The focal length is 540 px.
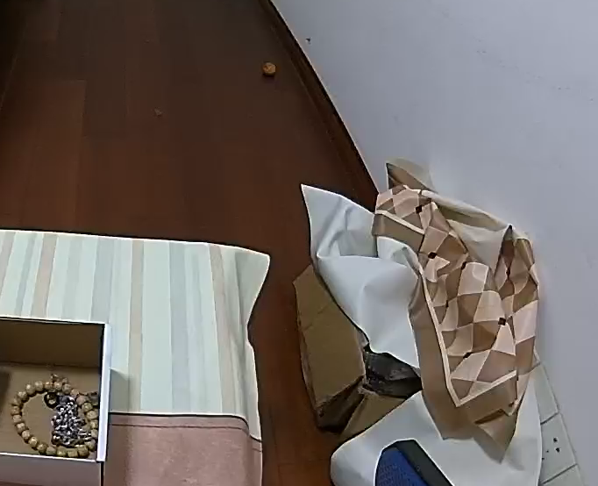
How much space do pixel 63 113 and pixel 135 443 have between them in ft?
3.926

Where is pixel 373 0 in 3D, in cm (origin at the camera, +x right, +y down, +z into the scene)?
(22.4, -61.7, 129.4)

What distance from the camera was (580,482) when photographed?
0.659m

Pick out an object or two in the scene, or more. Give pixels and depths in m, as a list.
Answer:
- floor (155, 115): 1.449 m

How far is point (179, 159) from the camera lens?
4.391 ft

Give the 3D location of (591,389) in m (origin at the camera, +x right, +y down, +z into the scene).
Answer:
(0.435, 0.190, 0.677)

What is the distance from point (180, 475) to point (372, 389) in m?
0.459

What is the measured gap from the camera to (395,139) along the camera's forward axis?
4.102 feet

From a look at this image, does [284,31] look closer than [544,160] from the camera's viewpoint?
No

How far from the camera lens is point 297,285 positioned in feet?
3.389

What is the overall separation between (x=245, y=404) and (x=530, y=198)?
1.976 feet

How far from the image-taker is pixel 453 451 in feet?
2.479

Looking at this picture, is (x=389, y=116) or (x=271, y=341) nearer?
(x=271, y=341)

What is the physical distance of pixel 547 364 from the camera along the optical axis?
0.768 metres

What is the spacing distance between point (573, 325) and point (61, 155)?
1.163m

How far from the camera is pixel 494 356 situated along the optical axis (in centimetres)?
73.7

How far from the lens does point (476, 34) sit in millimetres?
929

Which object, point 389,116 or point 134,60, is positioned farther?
point 134,60
